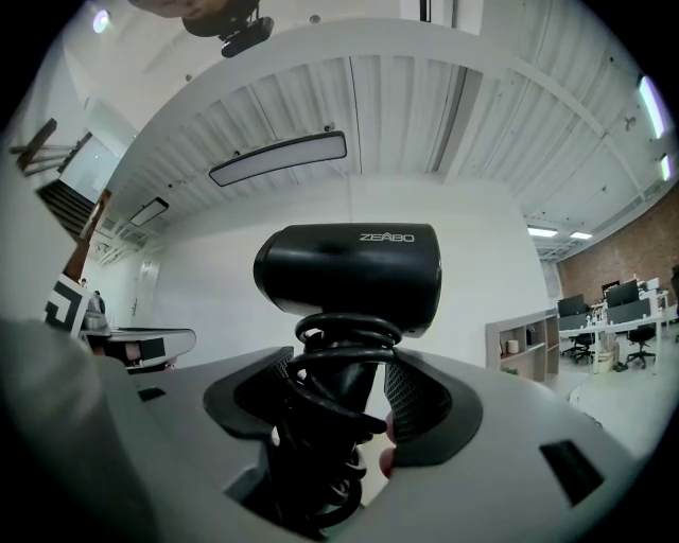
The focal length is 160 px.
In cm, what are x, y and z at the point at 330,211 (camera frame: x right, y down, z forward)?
(-8.5, -53.7, 140.0)

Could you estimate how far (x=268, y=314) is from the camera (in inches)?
47.78

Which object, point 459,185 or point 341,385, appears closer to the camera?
point 341,385

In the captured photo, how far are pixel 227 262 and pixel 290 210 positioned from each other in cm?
83.0

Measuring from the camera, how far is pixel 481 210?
1.171 metres

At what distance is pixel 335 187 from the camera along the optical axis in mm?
1477

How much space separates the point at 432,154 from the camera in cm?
113.3

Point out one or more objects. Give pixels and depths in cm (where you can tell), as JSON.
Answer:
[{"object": "black hair dryer", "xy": [350, 277], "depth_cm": 9.4}, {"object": "black cord", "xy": [324, 423]}]

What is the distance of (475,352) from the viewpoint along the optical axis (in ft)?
2.889

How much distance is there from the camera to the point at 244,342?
1.179m

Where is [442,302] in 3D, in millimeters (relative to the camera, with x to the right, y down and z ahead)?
(743, 232, 1029)

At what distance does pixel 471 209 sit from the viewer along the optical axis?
1.189 m

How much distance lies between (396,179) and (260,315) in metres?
1.756

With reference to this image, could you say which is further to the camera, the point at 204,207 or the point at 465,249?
the point at 204,207

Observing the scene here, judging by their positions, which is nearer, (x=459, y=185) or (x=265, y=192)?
(x=459, y=185)

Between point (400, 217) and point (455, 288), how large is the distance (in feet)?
2.358

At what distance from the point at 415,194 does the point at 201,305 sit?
7.902 feet

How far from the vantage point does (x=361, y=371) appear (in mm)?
89
